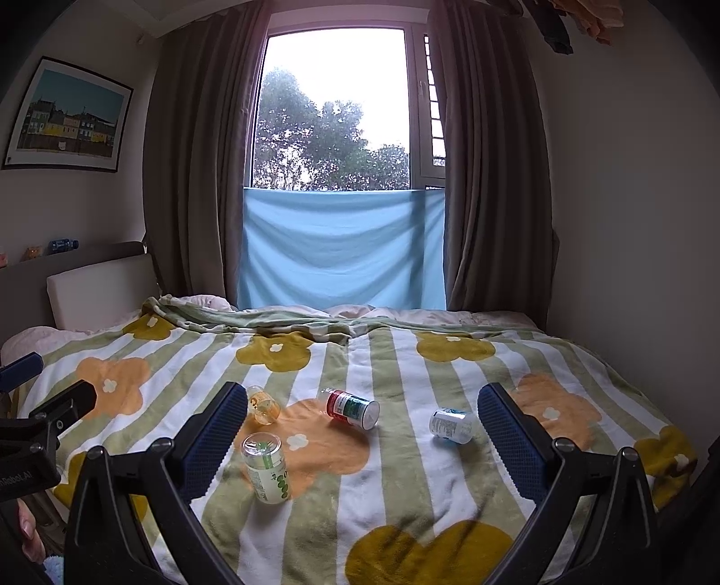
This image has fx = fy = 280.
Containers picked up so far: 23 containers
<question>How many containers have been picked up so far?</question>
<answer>23 containers</answer>
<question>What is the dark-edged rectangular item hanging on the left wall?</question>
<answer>It is a framed picture of buildings.</answer>
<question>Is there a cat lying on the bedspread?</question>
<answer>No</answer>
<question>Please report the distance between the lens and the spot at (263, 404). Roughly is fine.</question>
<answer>The depth is 21 in.</answer>
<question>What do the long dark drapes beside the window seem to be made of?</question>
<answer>Fabric</answer>
